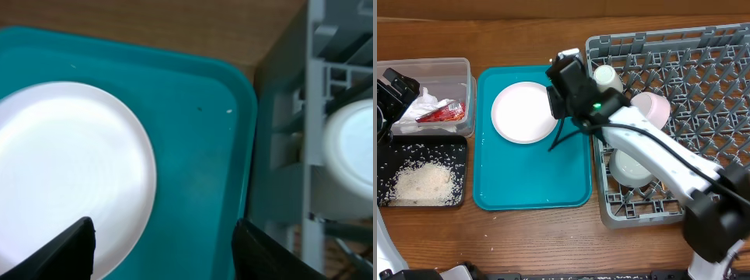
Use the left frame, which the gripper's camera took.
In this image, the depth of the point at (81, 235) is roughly 7.9cm.
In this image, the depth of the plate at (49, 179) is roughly 23.7cm.
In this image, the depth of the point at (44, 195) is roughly 23.2cm.
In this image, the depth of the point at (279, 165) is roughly 18.9cm.
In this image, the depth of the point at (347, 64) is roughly 24.9cm.
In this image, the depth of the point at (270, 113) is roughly 21.8cm.
